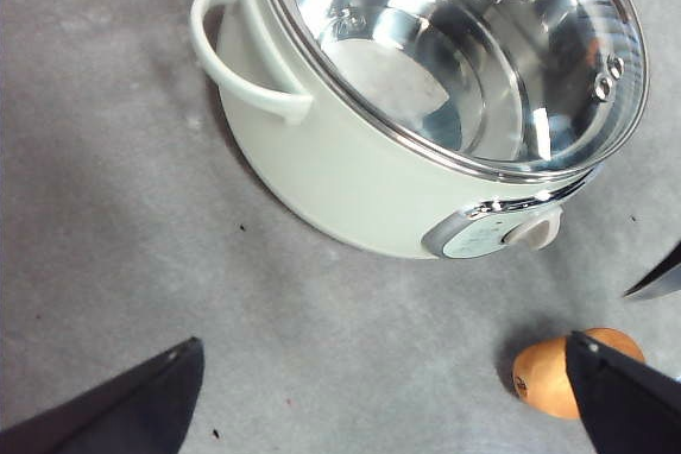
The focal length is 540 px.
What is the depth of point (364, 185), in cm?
28.0
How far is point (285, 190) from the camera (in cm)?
32.1
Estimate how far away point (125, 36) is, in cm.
36.4
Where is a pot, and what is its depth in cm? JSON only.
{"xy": [422, 105], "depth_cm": 42.4}
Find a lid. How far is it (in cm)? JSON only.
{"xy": [502, 84], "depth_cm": 41.0}
